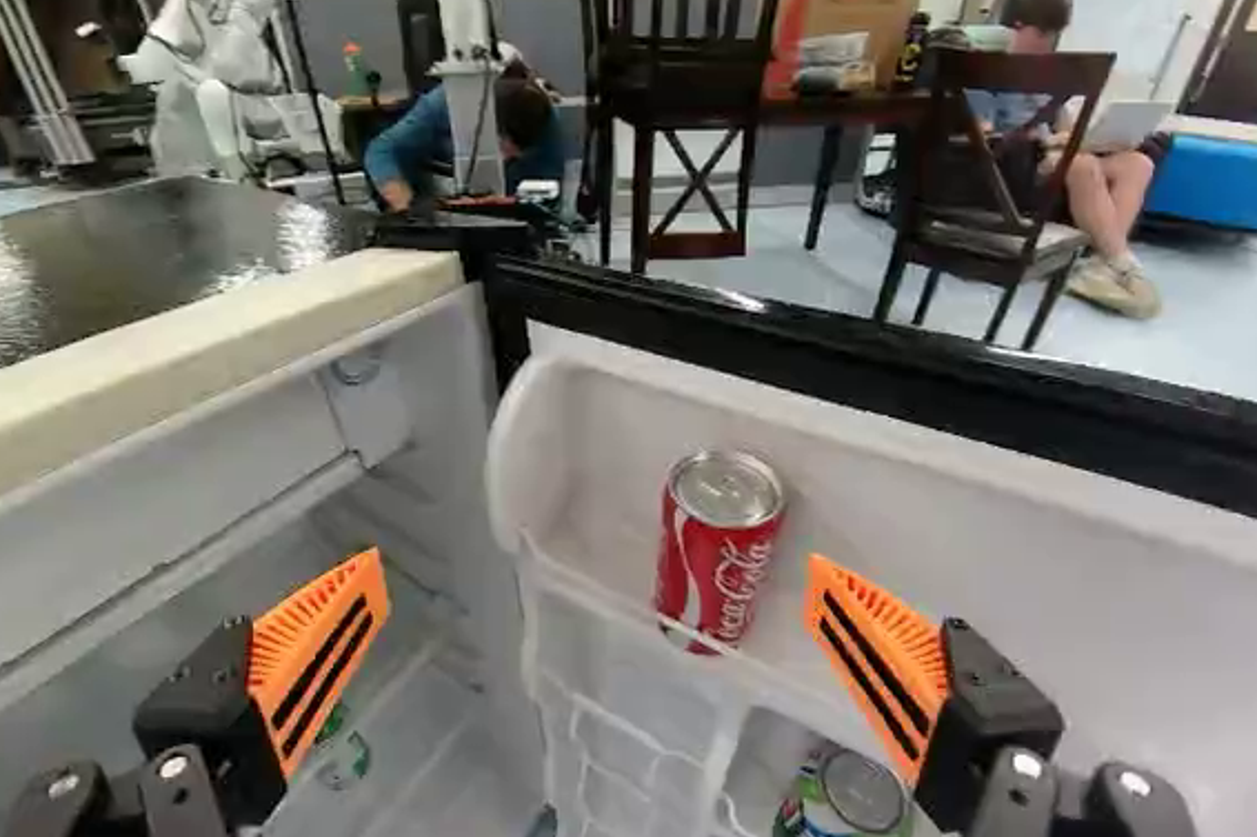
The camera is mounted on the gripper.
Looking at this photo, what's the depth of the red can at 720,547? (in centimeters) The camera is 23.7 centimeters from the red can at 720,547.
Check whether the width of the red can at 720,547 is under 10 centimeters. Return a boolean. true
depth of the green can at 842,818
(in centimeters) Roughly 30.3 centimeters from the viewpoint.
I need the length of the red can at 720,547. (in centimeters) Maybe 10.3 centimeters.
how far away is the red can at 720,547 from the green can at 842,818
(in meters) The distance is about 0.200 meters.
